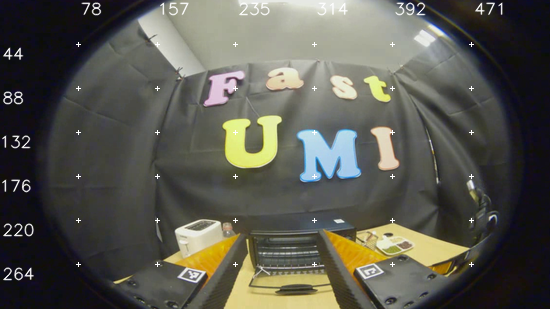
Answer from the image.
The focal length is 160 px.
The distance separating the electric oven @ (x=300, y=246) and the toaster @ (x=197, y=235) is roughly 16.2 inches.
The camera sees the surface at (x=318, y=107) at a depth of 35.2 inches.
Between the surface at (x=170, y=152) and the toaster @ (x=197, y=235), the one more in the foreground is the toaster @ (x=197, y=235).
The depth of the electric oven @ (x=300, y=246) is 20.9 inches.
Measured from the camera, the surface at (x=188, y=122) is 36.3 inches away.
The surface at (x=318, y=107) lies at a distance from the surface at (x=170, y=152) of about 38.6 inches.
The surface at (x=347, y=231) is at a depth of 15.1 inches.
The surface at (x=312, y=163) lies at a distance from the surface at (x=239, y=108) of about 23.3 inches.
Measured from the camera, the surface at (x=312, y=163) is 31.7 inches away.
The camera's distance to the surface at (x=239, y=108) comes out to 36.9 inches.
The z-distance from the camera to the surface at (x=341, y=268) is 2.6 inches.
